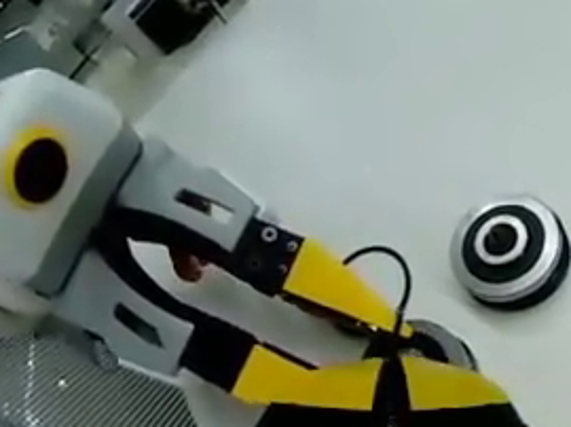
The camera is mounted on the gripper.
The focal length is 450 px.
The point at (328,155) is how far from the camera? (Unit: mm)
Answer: 265 mm
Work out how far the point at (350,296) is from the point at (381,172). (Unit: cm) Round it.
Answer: 10 cm
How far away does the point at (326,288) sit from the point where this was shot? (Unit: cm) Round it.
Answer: 15 cm
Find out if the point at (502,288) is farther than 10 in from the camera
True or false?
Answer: False
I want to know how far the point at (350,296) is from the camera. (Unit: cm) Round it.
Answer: 15 cm
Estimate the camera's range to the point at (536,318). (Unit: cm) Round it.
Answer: 14 cm
